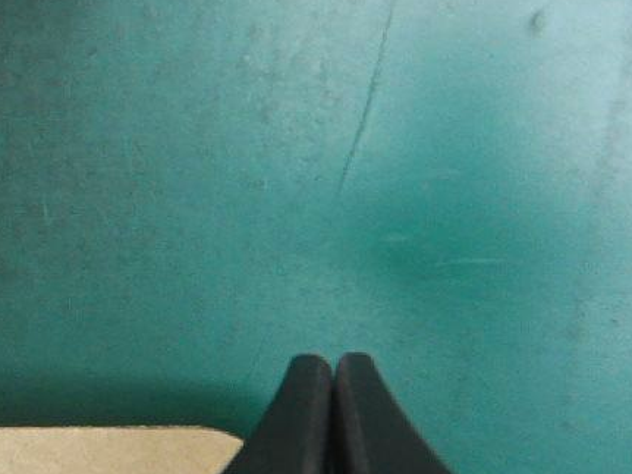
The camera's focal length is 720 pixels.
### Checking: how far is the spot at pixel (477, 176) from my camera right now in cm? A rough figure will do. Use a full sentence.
In camera coordinates, the spot at pixel (477, 176) has a depth of 16 centimeters.

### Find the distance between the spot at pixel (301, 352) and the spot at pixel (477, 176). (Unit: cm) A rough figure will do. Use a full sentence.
A straight line from the spot at pixel (301, 352) to the spot at pixel (477, 176) would be 6 centimeters long.

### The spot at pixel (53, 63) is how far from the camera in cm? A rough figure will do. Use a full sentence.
In camera coordinates, the spot at pixel (53, 63) has a depth of 18 centimeters.

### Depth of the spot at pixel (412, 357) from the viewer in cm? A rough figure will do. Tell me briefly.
The depth of the spot at pixel (412, 357) is 18 centimeters.

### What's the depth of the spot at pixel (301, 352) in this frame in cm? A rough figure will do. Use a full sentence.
From the look of it, the spot at pixel (301, 352) is 18 centimeters from the camera.

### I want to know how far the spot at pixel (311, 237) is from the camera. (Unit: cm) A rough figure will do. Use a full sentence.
The spot at pixel (311, 237) is at a depth of 17 centimeters.

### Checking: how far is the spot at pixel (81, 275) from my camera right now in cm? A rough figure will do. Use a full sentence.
Relative to the camera, the spot at pixel (81, 275) sits at a depth of 19 centimeters.

